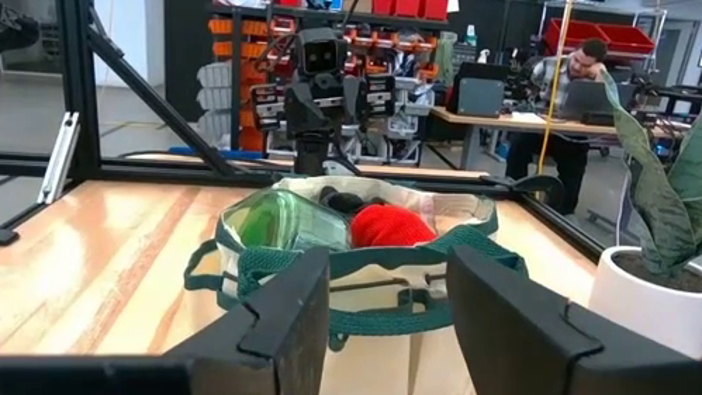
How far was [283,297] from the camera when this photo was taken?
7.7cm

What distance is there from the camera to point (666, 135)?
2.59 meters

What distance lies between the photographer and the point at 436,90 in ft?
8.23

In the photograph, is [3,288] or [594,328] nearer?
[594,328]

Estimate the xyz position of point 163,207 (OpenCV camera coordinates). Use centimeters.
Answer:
(-26.7, 1.4, 64.5)

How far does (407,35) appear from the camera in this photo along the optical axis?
2382 mm

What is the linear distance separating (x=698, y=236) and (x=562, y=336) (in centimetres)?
40.4

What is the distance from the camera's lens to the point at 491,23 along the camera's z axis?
456.9cm

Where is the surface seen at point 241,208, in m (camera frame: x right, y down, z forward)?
(-0.071, 0.007, 0.292)

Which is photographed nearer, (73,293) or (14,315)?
(14,315)

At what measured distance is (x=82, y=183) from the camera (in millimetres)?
708

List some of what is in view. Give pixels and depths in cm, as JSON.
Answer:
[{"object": "bag", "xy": [355, 298], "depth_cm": 25.8}]

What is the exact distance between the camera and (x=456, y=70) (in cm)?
256.1

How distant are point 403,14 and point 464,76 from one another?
46.6cm

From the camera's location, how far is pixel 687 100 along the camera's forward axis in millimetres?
4084

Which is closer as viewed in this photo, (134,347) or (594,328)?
(594,328)

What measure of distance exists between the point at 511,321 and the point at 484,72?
244.7 centimetres

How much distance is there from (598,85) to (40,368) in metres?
2.81
